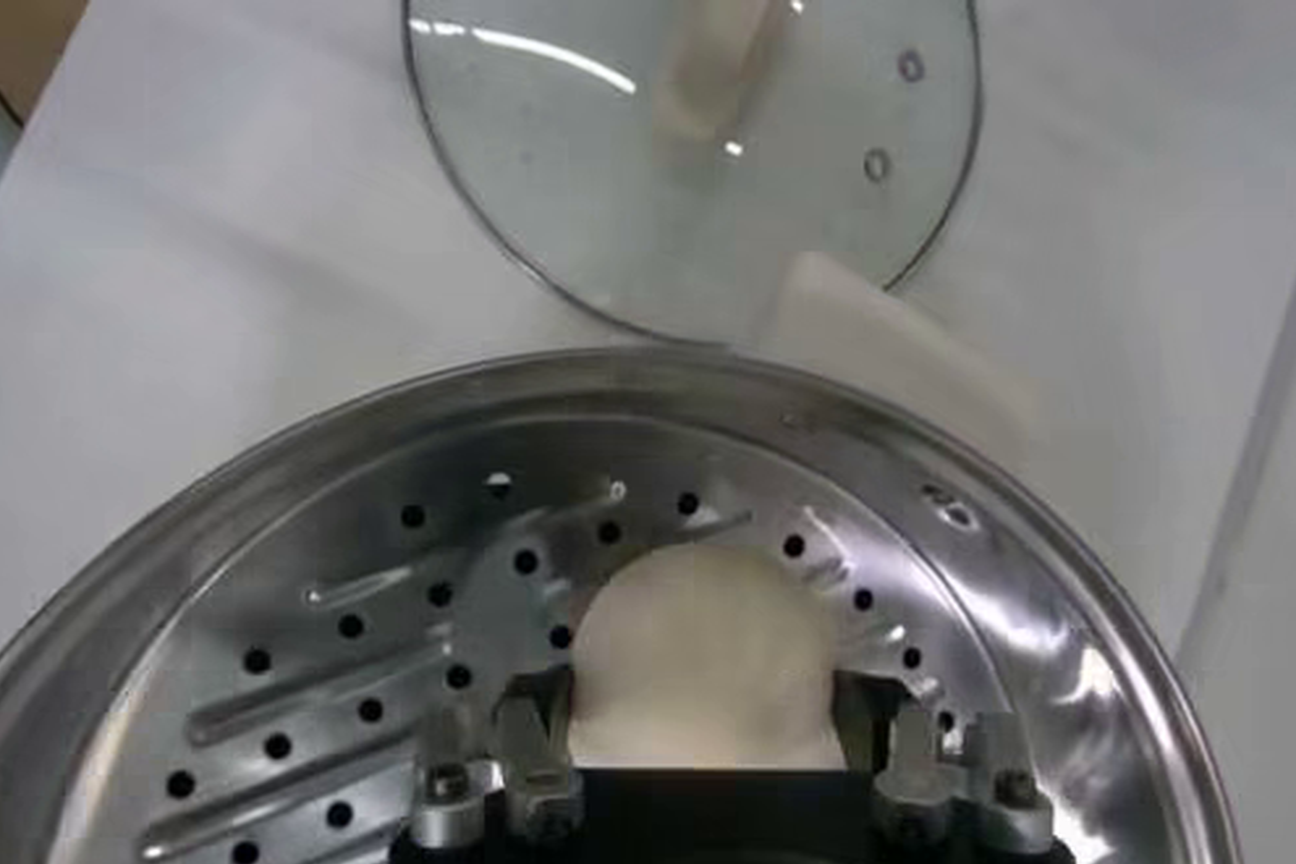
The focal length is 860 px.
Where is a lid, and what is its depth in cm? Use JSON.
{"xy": [679, 142], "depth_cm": 40.0}
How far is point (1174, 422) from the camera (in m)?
0.460
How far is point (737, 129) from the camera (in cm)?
40.6
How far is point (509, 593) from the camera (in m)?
0.239
